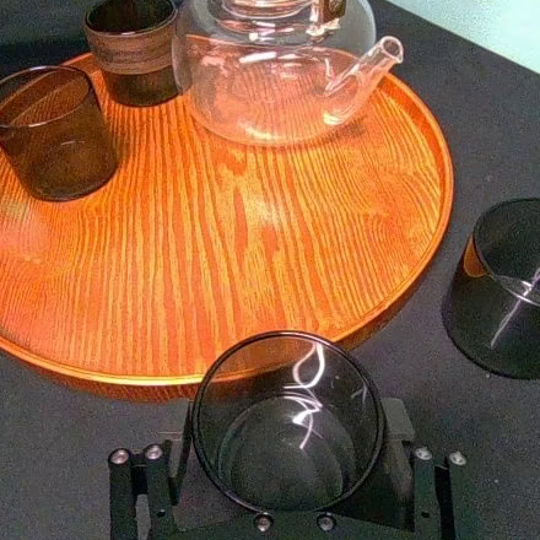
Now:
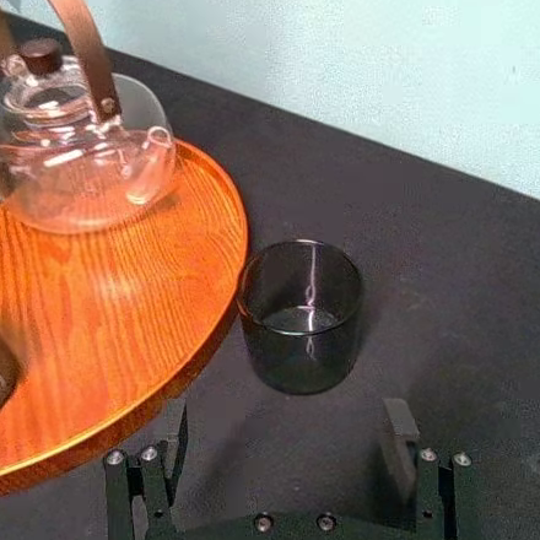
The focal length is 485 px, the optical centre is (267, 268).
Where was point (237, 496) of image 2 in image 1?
hidden
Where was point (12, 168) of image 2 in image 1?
[205, 59]
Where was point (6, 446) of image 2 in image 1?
[177, 352]
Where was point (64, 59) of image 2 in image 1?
out of view
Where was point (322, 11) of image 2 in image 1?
out of view
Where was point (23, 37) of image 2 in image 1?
out of view
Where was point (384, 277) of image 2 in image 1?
out of view
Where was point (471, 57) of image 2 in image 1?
out of view
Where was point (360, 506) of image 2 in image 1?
out of view
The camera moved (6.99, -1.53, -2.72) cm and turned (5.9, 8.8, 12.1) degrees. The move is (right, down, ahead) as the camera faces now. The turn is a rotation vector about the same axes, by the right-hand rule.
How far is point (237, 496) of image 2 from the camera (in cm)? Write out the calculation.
Same point in image 1: hidden, so can't triangulate
Depth by eye ≈ 23.3 cm
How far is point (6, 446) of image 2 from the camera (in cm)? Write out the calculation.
Same point in image 1: (177, 352)
Lens distortion: small
With the camera's turn undone = (177, 352) rotated by (-5.9, -8.8, -12.1) degrees = (121, 435)
Disparity in x = 121 - 6 = 115 px
Pixels from centre = 121 - 267 = -146 px
Depth = (focal length × move right - pixels from centre × move ahead) / disparity = (485 × 6.99 - (-146) × (-2.72)) / 115 = (3390.15 - 397.12) / 115 = 2993.03 / 115 = 26.0 cm
